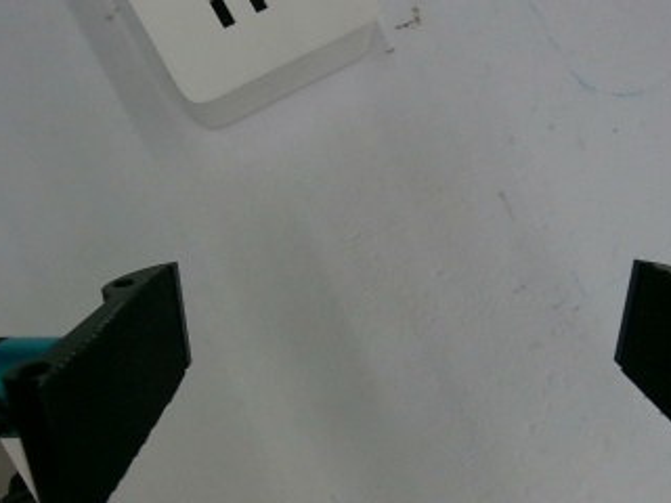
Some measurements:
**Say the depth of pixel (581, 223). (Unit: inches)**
8.4

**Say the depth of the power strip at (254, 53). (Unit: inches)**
6.9

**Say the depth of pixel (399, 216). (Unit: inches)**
8.1

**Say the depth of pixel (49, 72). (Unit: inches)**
7.7

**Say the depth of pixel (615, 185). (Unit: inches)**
8.5

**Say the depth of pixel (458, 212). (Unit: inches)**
8.2

